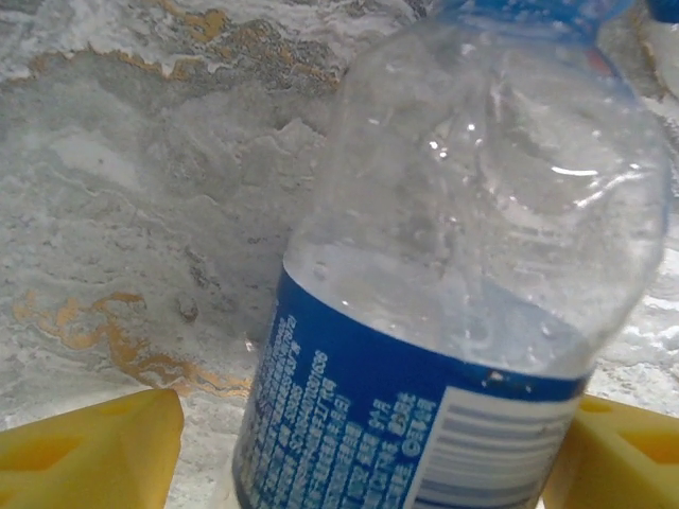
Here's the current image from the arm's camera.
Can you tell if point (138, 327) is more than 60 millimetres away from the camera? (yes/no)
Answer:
Yes
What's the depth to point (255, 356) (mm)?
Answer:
106 millimetres
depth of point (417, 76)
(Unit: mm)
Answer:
93 millimetres
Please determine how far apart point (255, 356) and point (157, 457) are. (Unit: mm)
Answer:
31 millimetres
